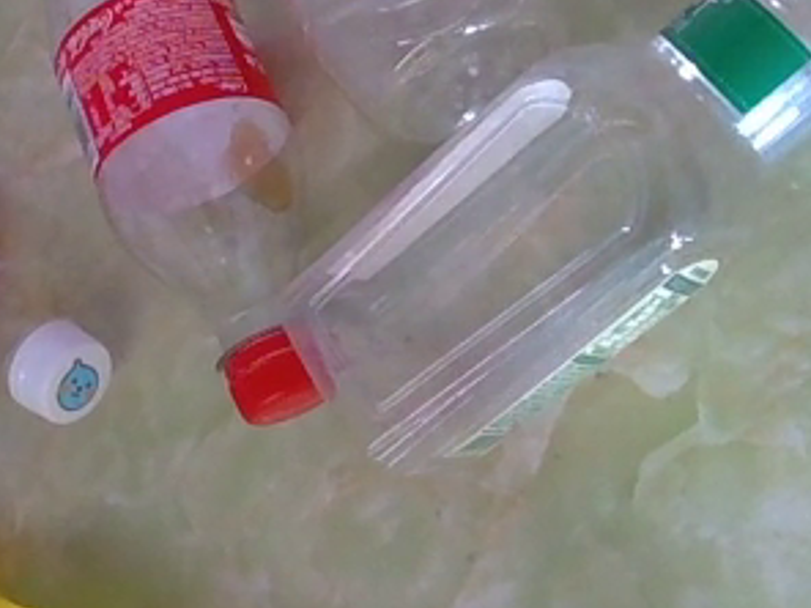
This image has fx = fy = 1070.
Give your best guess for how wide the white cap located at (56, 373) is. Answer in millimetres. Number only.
33

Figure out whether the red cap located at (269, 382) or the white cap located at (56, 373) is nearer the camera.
red cap

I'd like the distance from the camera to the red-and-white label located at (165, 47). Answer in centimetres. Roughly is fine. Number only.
31

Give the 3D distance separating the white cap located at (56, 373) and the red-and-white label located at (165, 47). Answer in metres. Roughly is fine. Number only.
0.11

